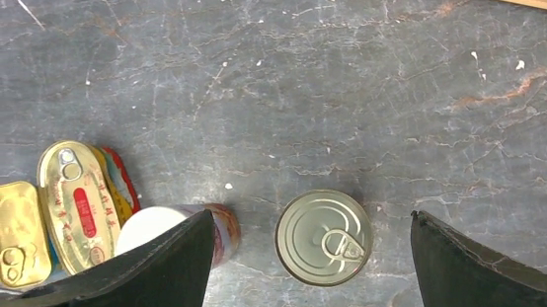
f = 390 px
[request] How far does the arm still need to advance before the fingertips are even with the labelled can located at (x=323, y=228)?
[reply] 7.6 cm.
